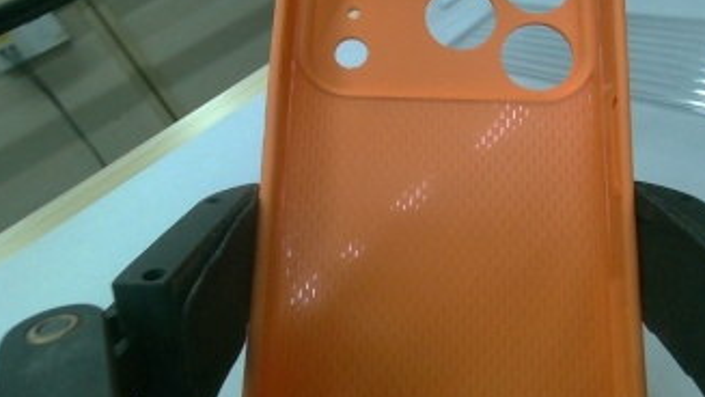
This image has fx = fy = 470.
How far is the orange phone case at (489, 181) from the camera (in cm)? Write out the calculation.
True size ≈ 6.8 cm
Opposite edges: (264, 181), (630, 181)
Size in the image = 630 - 264 = 366 px
Depth = focal length · true size / size in the image = 470 · 6.8 / 366 = 8.7 cm
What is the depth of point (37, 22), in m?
1.133
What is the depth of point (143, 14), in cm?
130.4
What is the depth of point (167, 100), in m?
1.426
